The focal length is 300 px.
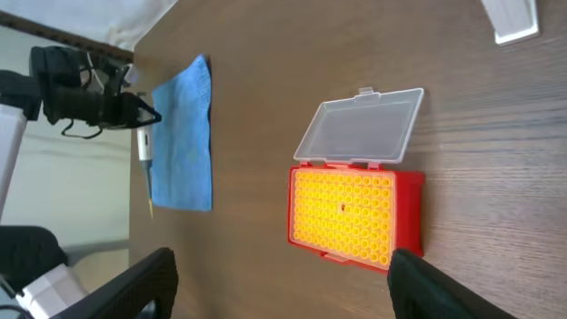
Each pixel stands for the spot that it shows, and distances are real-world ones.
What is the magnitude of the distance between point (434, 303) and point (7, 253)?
0.492 metres

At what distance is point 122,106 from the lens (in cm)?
57.3

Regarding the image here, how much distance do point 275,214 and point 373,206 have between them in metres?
0.196

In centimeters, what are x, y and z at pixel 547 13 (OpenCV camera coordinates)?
(19.5, -10.8, 22.0)

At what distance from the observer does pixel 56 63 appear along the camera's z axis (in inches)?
20.41

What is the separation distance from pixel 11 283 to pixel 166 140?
1.319 ft

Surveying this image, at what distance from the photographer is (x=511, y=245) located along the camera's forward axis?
0.753 ft

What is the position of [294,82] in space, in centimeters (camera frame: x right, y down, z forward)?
(1.5, -10.6, 40.9)

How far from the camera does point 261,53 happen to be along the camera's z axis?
18.27 inches

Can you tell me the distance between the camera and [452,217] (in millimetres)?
260

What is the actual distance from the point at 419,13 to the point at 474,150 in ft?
0.470

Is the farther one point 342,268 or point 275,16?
point 275,16

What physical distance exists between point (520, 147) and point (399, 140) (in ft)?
0.287

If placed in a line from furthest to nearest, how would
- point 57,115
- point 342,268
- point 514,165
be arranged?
point 57,115
point 342,268
point 514,165

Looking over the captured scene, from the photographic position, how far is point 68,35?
33.69 inches

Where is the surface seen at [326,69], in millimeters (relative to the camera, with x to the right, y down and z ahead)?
(53, -112, 370)

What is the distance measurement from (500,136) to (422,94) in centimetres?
7.4

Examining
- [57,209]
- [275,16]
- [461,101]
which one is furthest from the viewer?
[57,209]

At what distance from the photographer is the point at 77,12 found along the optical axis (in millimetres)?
757

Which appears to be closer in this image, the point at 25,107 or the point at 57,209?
the point at 25,107

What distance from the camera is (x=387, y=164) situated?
0.934ft

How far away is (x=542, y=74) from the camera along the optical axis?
220 mm

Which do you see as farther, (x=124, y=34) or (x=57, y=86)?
(x=124, y=34)
